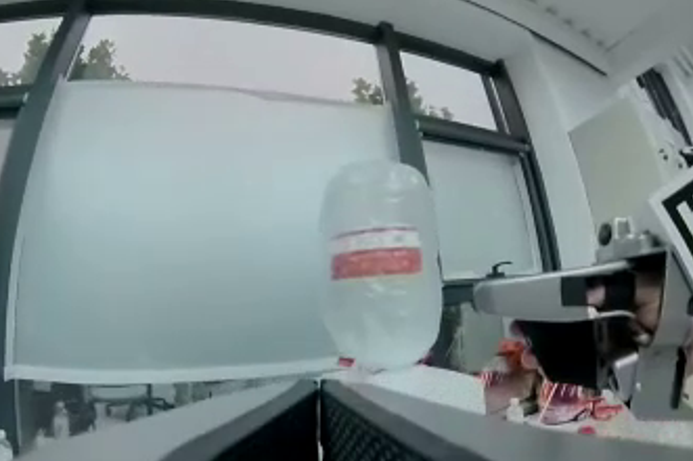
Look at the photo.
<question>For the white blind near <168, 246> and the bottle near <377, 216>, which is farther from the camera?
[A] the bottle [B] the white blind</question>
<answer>B</answer>
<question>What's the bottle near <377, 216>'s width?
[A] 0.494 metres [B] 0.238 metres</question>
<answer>B</answer>
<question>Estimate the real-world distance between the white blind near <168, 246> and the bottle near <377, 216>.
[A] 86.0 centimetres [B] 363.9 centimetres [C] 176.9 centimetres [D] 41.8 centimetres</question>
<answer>A</answer>
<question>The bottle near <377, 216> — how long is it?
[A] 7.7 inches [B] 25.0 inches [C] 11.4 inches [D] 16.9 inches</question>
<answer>D</answer>
